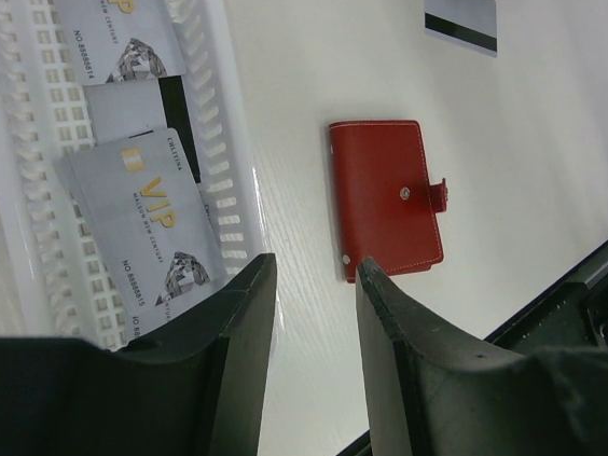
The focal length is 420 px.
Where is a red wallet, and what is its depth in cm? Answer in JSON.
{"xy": [387, 199], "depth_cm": 28.4}
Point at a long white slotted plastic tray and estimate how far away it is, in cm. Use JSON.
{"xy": [30, 105], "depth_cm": 19.8}
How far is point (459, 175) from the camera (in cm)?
33.9
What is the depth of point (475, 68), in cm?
35.5
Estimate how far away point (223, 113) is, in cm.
21.1
